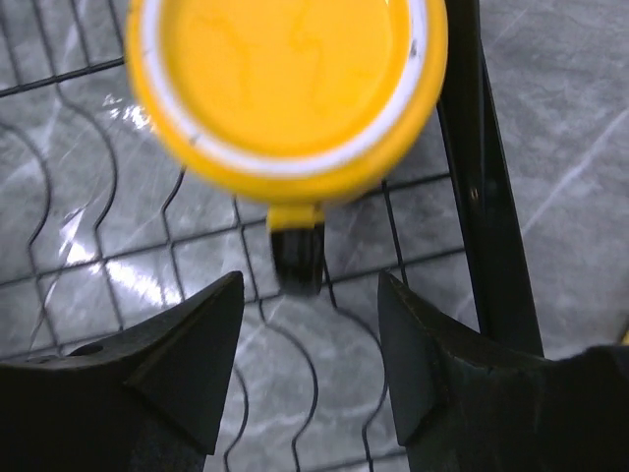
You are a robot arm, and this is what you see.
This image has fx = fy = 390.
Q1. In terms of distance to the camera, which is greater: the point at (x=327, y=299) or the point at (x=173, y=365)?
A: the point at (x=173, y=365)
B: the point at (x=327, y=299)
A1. B

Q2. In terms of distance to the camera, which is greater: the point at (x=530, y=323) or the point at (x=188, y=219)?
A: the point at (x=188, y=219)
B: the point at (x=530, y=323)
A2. A

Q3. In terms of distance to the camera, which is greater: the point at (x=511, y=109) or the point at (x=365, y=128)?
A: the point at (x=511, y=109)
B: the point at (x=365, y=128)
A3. A

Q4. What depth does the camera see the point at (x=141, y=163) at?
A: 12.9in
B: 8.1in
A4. B

